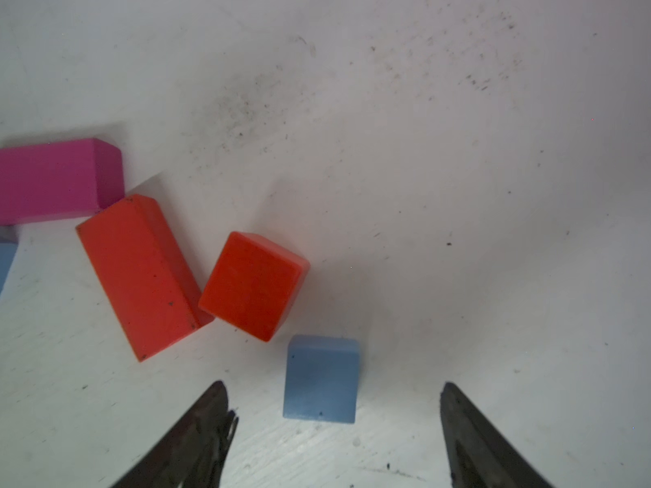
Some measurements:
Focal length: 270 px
### gripper close to the red cube at pixel (252, 284): should it move right or left to back off?
Right.

### On the screen, to get to the red cube at pixel (252, 284), which vertical direction does the loose blue cube at pixel (322, 377) need to take?
Up.

